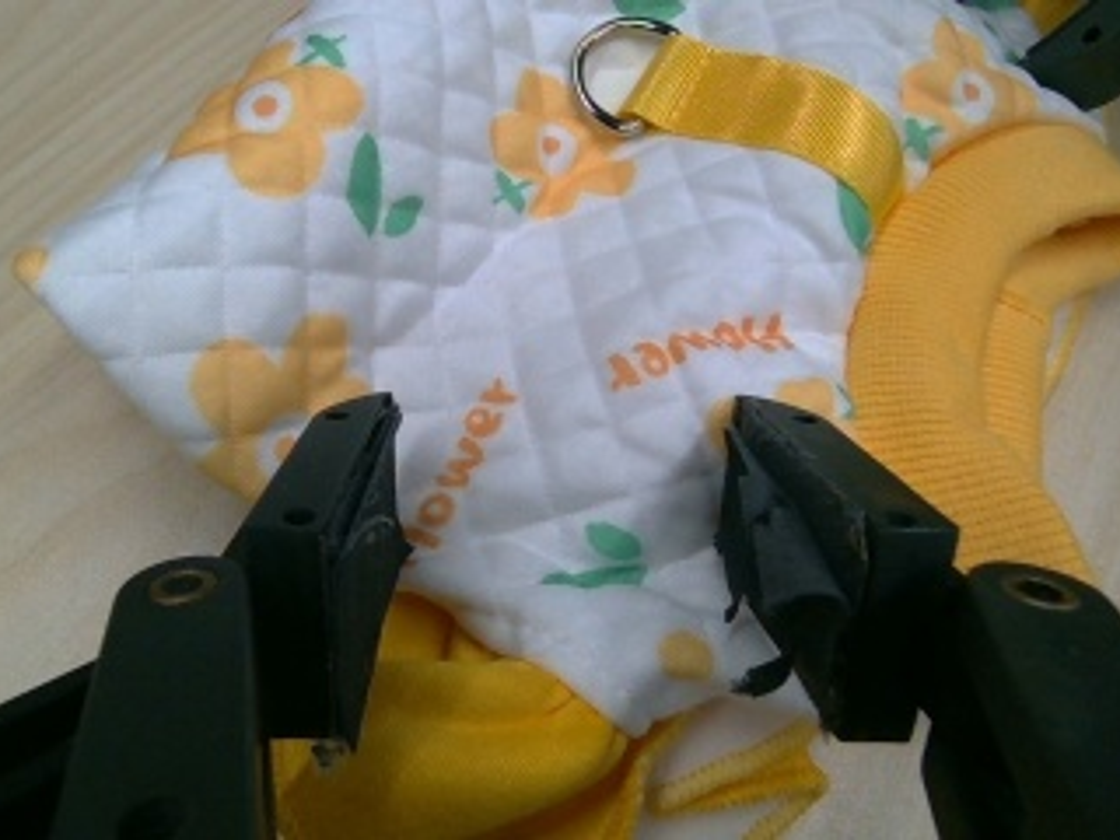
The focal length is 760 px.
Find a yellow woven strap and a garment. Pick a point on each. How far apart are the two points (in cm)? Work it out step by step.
Yellow woven strap: pixel (757, 96), depth ~ 12.0 cm
Garment: pixel (530, 299), depth ~ 11.2 cm
Difference across the image ~ 5.0 cm
Depth difference = 12.0 - 11.2 = 0.8 cm
Total distance = sqrt(difference across the image**2 + depth difference**2) = sqrt(5.0**2 + 0.8**2) = 5.1 cm
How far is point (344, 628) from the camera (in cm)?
7.1
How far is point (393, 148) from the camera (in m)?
0.107
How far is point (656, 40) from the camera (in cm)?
13.2
